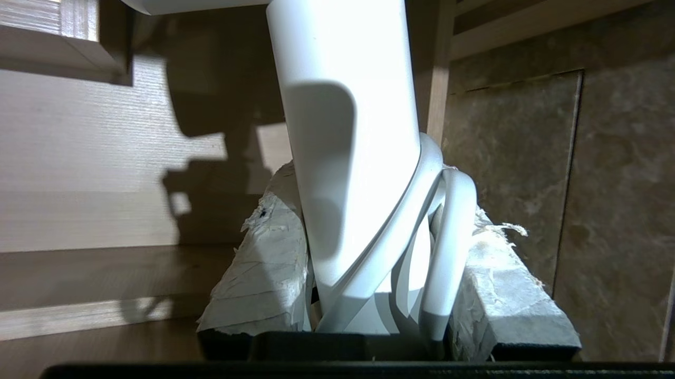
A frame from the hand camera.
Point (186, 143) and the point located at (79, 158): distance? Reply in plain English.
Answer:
The real-world distance between point (186, 143) and the point located at (79, 158) is approximately 9.3 cm.
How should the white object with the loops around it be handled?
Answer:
Grip it firmly without snagging the loops.
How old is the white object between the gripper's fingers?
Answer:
Can't tell from the photo.
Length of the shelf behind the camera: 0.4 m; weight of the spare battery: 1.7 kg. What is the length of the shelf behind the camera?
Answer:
The shelf behind the camera is 0.4 m long.
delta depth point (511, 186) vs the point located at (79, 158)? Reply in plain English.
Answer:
From the camera, point (511, 186) is more distant than the point located at (79, 158) by 6.0 cm.
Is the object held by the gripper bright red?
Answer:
No, it's white.
